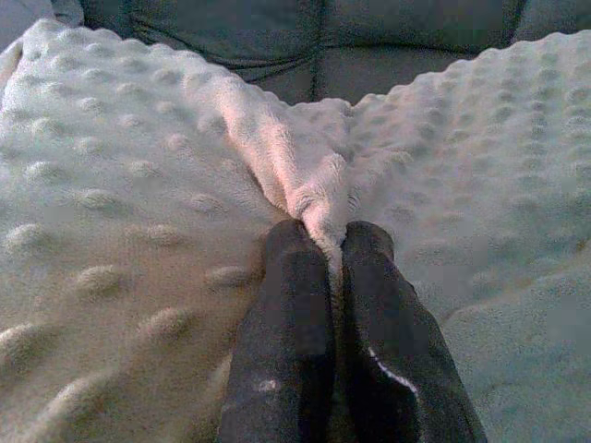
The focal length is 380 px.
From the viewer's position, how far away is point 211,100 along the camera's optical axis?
13.6cm

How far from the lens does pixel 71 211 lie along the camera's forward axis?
8.6cm

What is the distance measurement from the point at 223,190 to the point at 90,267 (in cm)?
4.3

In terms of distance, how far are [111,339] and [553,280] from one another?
114 millimetres

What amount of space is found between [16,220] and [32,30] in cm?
11.7

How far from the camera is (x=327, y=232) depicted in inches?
3.47

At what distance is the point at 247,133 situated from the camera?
0.401ft

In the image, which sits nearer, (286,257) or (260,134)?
(286,257)

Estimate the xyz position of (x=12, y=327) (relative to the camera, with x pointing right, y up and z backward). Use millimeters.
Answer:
(-51, -19, -66)

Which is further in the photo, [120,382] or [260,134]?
[260,134]

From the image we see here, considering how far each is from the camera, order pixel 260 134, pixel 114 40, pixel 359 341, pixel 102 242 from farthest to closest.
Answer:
pixel 114 40 > pixel 260 134 > pixel 102 242 > pixel 359 341

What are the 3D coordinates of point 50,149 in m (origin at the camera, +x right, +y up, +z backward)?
(-0.068, 0.019, -0.101)

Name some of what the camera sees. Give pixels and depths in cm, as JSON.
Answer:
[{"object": "pillow", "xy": [314, 185], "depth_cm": 10.0}]

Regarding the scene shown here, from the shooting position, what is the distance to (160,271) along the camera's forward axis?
0.083 m

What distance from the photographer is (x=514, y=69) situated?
186 mm

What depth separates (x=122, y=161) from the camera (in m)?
0.104

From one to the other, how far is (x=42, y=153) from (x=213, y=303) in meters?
0.064

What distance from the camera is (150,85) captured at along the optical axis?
0.141 meters
